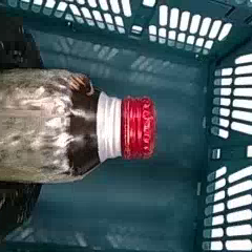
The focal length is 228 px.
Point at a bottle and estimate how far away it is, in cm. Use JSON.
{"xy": [21, 126], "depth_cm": 12.3}
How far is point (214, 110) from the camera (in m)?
0.305
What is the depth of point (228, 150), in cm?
26.5
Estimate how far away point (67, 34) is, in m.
0.307
